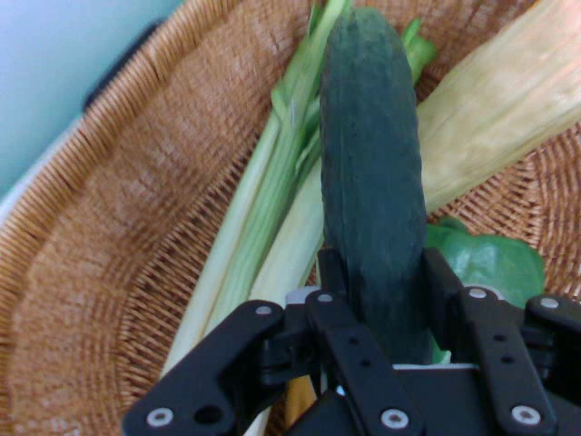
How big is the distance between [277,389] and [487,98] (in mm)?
169

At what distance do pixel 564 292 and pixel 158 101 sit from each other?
236 mm

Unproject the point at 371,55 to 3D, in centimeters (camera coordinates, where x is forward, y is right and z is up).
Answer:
(17.6, 2.6, 5.2)

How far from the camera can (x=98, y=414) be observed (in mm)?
290

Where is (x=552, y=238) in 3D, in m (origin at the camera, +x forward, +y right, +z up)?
(0.311, 0.147, -0.012)

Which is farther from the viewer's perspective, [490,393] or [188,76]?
[188,76]

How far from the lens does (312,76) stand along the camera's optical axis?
0.28m

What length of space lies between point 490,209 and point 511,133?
82 millimetres

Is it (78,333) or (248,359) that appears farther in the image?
(78,333)

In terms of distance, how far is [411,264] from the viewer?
6.57 inches

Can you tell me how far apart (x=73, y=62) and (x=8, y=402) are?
20.8cm

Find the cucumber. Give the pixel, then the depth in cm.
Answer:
(372, 173), 16.8 cm

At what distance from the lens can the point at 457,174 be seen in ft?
0.84

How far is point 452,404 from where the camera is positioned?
0.10 meters

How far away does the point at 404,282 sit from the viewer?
165 millimetres

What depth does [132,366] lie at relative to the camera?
298 millimetres

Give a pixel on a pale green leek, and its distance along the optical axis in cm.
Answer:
(264,219), 28.4 cm

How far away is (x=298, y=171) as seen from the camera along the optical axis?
28.7cm

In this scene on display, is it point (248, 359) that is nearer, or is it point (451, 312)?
point (248, 359)
